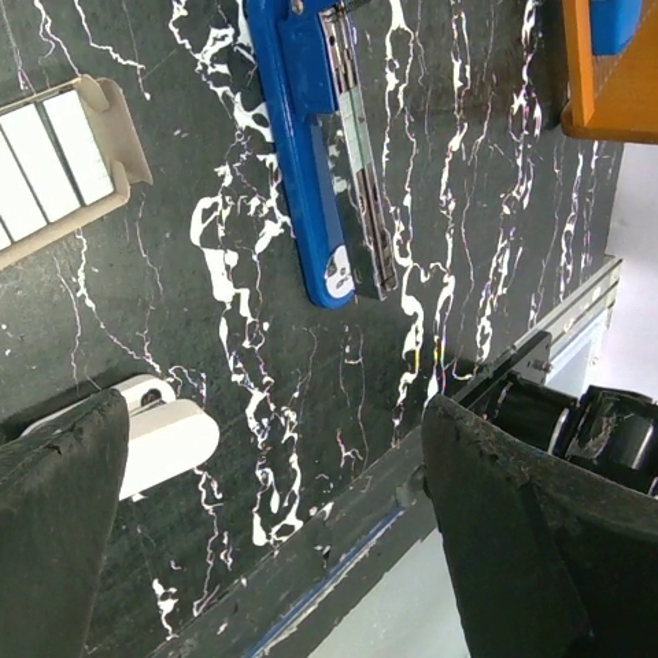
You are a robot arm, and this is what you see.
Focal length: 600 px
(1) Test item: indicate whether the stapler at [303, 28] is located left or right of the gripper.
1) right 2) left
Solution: 1
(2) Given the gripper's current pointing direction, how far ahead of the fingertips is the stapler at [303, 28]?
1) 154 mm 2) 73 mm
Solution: 1
